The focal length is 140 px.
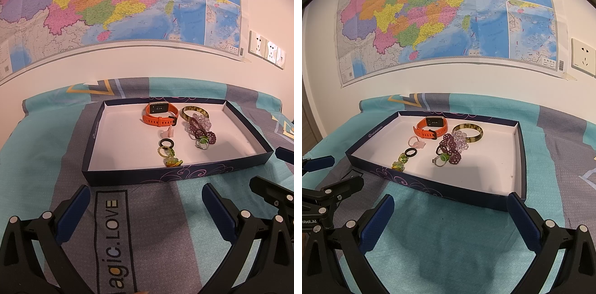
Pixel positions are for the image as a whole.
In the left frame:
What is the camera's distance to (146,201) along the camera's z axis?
15.4 cm

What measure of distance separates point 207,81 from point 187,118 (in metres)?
0.202

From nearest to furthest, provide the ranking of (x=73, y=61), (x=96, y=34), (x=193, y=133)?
(x=193, y=133), (x=96, y=34), (x=73, y=61)

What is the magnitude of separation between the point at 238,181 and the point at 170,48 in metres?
0.355

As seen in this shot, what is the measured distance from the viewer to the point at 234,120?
274 millimetres

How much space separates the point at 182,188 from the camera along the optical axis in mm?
166

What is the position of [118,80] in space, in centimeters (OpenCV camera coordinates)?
(-7.9, -18.2, 34.5)

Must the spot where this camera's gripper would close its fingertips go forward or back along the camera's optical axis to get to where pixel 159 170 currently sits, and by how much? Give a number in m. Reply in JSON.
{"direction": "forward", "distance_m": 0.021}

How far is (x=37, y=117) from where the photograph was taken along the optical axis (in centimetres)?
30.7

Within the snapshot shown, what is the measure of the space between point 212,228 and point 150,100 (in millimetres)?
259

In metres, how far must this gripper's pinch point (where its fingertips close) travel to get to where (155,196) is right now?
0.039

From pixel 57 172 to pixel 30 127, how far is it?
21.6 cm

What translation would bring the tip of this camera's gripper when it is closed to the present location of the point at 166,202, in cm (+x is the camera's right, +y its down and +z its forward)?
(2.4, 3.1, 2.1)

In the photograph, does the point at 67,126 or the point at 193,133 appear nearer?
the point at 193,133

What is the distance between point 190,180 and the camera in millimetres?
173

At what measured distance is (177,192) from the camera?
0.532ft

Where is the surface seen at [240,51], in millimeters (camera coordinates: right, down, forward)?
(305, -310, 295)

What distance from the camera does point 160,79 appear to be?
0.355 m

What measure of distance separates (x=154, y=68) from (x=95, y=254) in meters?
0.415

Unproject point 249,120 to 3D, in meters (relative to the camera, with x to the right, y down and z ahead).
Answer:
(0.267, -0.068, 0.285)

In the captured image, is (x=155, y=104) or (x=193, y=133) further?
(x=155, y=104)

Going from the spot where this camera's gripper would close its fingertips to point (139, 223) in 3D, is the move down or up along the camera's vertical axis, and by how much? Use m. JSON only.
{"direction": "down", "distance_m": 0.049}

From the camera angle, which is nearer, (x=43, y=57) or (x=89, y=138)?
(x=89, y=138)

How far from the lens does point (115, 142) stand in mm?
223

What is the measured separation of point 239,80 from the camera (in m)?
0.366

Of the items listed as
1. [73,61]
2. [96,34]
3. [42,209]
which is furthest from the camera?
[73,61]

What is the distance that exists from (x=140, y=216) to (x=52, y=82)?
44.1 cm
